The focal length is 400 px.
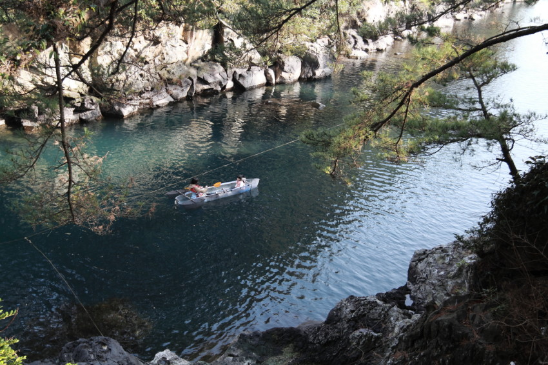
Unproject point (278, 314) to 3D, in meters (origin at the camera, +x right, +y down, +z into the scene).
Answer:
(0.11, 3.40, 10.34)

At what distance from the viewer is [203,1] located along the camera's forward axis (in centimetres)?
1130

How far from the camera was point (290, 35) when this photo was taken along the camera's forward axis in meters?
29.2

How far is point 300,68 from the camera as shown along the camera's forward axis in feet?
114

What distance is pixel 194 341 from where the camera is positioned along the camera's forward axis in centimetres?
940

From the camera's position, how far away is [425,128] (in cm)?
914

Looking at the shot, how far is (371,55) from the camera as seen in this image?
4556 centimetres

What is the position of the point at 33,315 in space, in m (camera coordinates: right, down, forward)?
(-5.77, 3.19, 9.59)

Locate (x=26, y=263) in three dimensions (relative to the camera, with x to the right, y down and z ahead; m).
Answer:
(-7.06, 2.31, 11.41)

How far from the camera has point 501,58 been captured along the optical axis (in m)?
32.8

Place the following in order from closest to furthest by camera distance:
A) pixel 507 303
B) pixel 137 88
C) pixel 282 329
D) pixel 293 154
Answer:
pixel 507 303 < pixel 282 329 < pixel 293 154 < pixel 137 88

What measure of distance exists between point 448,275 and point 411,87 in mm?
4628

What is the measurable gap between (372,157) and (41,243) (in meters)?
14.7

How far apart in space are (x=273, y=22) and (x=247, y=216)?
24.0 ft

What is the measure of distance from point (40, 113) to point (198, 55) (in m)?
23.1

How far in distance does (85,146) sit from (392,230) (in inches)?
395

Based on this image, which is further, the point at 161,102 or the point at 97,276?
the point at 161,102

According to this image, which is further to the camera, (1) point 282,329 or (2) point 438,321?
(1) point 282,329

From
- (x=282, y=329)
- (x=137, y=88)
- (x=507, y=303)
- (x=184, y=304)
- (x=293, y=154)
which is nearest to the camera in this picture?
(x=507, y=303)

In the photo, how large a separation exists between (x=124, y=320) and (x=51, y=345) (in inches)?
61.9

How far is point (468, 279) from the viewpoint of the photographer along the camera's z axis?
7531 mm

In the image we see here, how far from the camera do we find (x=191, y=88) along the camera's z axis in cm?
2850

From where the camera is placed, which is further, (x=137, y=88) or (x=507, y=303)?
(x=137, y=88)
